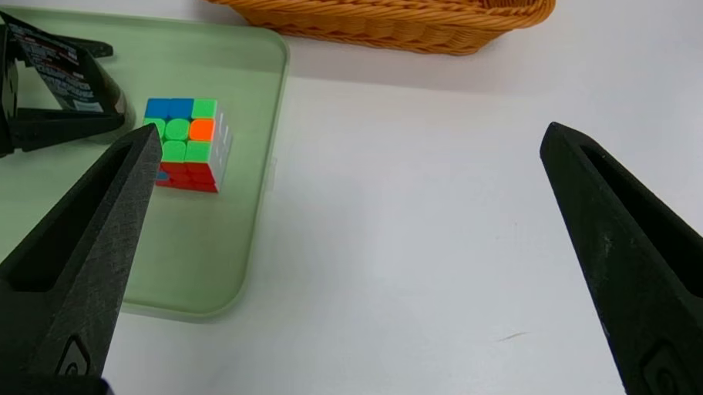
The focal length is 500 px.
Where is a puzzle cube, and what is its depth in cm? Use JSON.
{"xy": [187, 118], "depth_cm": 38.4}
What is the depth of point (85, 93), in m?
0.375
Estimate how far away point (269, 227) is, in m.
0.404
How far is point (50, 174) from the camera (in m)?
0.430
